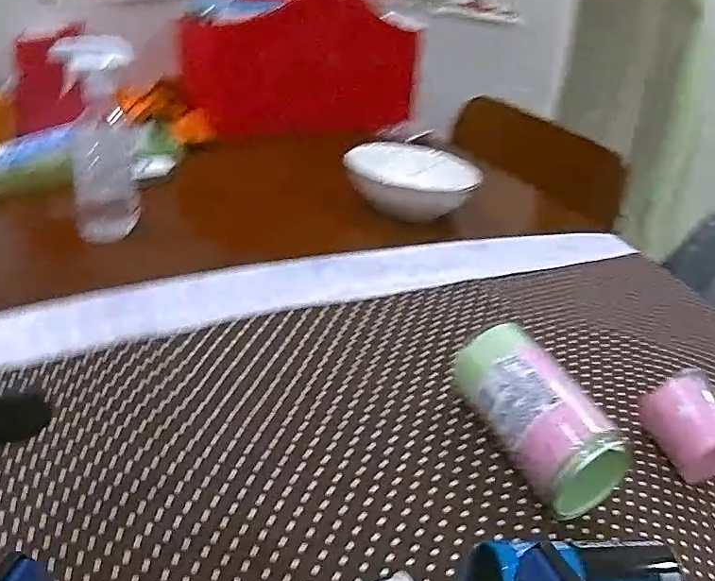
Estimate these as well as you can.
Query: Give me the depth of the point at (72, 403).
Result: 36.1 cm
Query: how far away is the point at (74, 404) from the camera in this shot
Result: 36.0 cm
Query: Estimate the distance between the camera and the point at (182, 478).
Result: 32.2 cm
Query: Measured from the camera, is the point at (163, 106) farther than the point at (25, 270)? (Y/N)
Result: Y
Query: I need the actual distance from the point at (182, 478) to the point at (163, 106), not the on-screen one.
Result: 76.3 cm
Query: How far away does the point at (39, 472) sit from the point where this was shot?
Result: 30.5 cm
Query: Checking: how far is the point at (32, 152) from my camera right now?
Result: 71.4 cm
